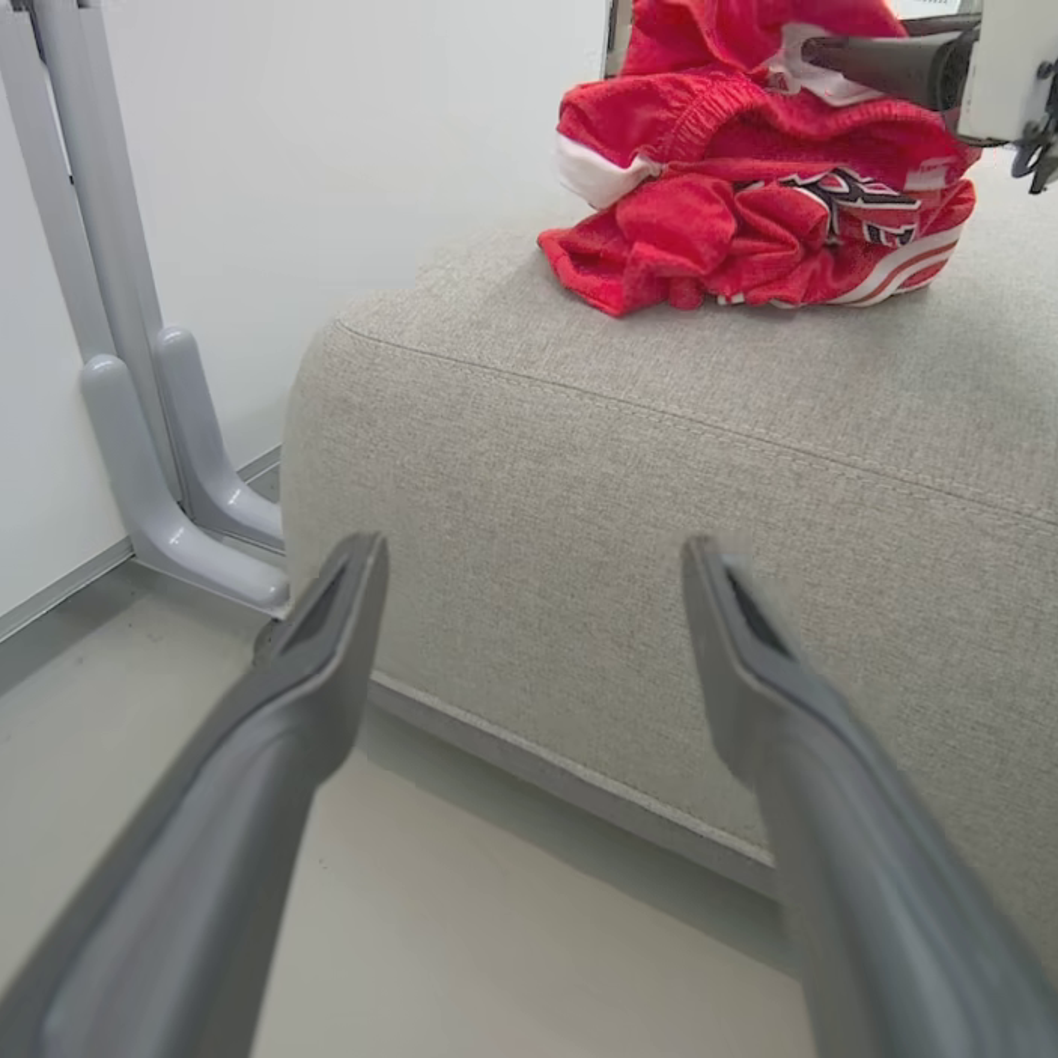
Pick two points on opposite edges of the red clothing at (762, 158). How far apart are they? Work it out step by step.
Real size ≈ 18.3 cm
Edges: (559, 158), (977, 158)
Size in the image = 977 - 559 = 418 px
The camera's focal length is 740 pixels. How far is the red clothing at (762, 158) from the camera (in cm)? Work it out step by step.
Depth = focal length × real size / size in the image = 740 × 18.3 / 418 = 32.4 cm
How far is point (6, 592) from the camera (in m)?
0.52
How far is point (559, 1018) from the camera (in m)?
0.40
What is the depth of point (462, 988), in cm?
40.8
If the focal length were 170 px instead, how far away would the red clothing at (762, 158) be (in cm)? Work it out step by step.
Depth = focal length × real size / size in the image = 170 × 18.3 / 418 = 7.4 cm
